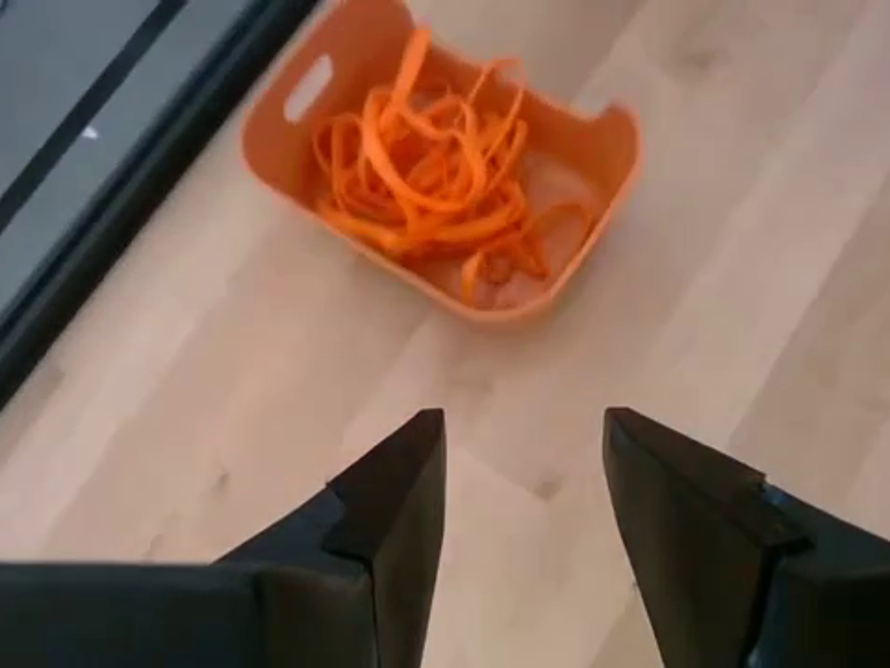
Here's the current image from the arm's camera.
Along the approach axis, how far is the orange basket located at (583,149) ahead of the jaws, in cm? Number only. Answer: 17.8
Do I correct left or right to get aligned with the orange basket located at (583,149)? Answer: right
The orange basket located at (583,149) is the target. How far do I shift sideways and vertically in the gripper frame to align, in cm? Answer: right 4.0, up 4.4
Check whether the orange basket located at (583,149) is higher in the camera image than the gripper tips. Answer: yes
